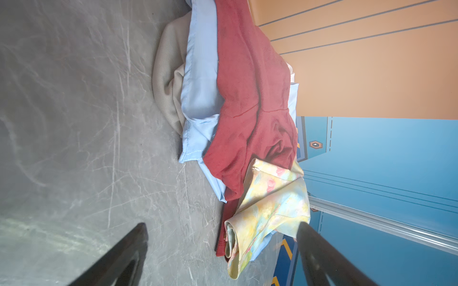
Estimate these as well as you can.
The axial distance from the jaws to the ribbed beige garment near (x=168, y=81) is 13.0 cm.
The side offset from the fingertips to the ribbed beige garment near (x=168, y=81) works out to 6.1 cm to the left.
